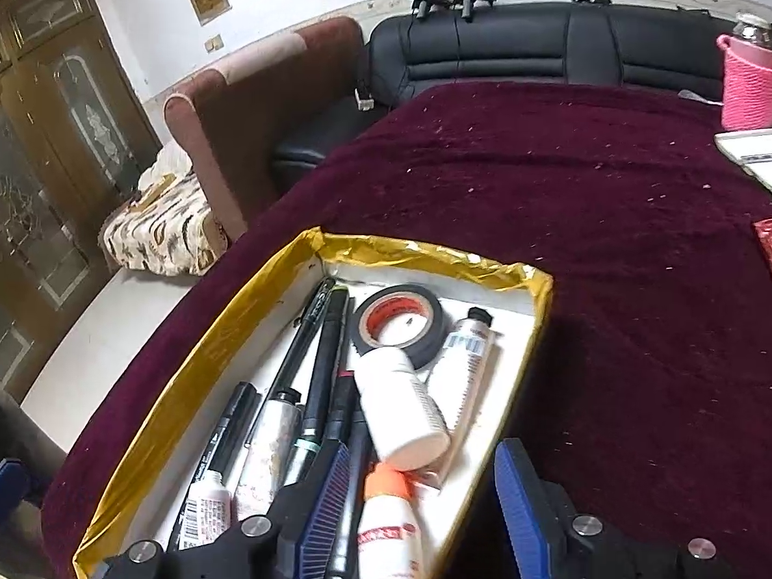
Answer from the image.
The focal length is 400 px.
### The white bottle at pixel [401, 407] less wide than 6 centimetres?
Yes.

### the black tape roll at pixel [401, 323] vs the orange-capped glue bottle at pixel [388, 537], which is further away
I think the black tape roll.

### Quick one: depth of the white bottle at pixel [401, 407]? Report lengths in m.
Around 0.185 metres.

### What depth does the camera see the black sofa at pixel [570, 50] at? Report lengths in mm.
Roughly 1001 millimetres.

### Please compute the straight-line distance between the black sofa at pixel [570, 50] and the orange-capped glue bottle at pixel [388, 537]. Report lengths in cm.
It comes to 146.4 centimetres.

